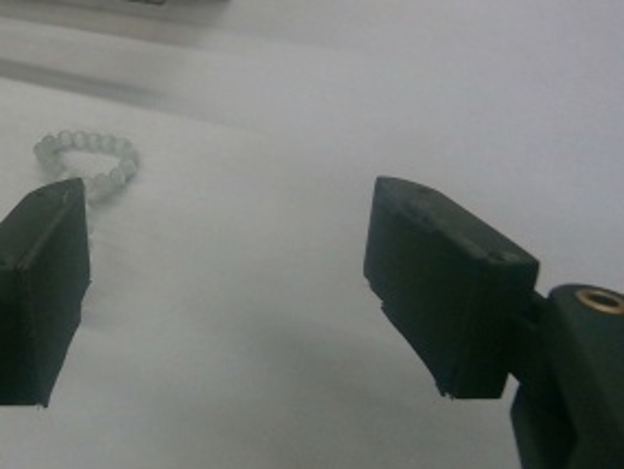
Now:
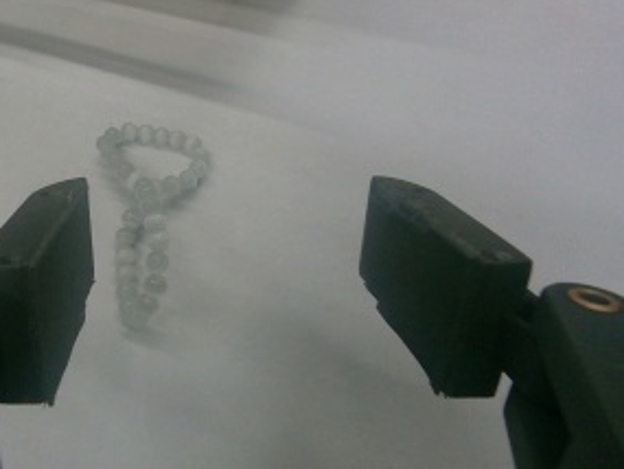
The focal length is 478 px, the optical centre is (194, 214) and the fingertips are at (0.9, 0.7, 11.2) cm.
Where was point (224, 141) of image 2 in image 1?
[152, 142]
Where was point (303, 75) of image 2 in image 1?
[225, 81]
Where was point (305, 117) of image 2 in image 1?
[228, 117]
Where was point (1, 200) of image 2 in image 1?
out of view
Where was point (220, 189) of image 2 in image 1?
[149, 185]
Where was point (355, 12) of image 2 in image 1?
[273, 23]
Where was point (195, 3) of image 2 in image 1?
[128, 22]
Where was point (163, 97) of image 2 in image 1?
[95, 106]
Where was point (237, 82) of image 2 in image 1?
[165, 89]
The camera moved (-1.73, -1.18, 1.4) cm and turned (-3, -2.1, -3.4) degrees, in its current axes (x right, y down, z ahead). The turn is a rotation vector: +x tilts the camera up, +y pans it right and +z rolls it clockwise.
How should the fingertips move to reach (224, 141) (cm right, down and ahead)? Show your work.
Match in image 1: (152, 142)
Lens distortion: small
Without the rotation = (152, 142) rotated by (3, 2.1, 3.4) degrees = (174, 115)
Parallax in x = 174 - 224 = -50 px
Pixels from centre = 174 - 194 = -20 px
Depth = (focal length · move right - pixels from centre · move ahead) / parallax = (478 · (-1.73) - (-20) · 1.4) / (-50) = (-826.94 - (-28)) / (-50) = -798.94 / (-50) = 16.0 cm
Right of the camera = (x - centre x) · depth / focal length = (224 - 194) · 16.0 / 478 = 1.0 cm
Down from the camera = (y - centre y) · depth / focal length = (141 - 214) · 16.0 / 478 = -2.4 cm
Offset = (right, down, depth) - fingertips = (1.0, -2.4, 16.0) - (0.9, 0.7, 11.2) = (0.1, -3.1, 4.8) cm
If I closed now, would that point be between the fingertips? no
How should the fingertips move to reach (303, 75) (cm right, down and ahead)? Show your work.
Match in image 1: (225, 81)
Lens distortion: small
Without the rotation = (225, 81) rotated by (3, 2.1, 3.4) degrees = (252, 56)
Parallax in x = 252 - 303 = -51 px
Pixels from centre = 252 - 194 = 58 px
Depth = (focal length · move right - pixels from centre · move ahead) / parallax = (478 · (-1.73) - 58 · 1.4) / (-51) = (-826.94 - 81.2) / (-51) = -908.14 / (-51) = 17.8 cm
Right of the camera = (x - centre x) · depth / focal length = (303 - 194) · 17.8 / 478 = 4.1 cm
Down from the camera = (y - centre y) · depth / focal length = (75 - 214) · 17.8 / 478 = -5.2 cm
Offset = (right, down, depth) - fingertips = (4.1, -5.2, 17.8) - (0.9, 0.7, 11.2) = (3.2, -5.9, 6.6) cm
If I closed now, would that point be between the fingertips? no
